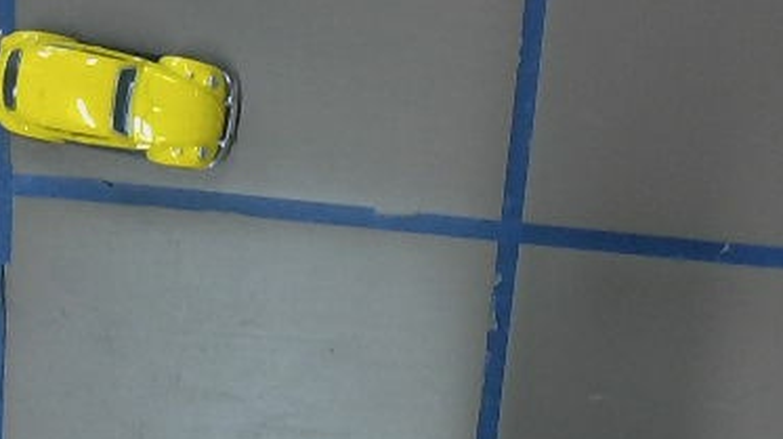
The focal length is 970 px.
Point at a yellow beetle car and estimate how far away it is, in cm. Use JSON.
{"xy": [59, 89], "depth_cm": 41.8}
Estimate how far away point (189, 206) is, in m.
0.460
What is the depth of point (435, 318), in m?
0.465
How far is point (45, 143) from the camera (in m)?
0.456
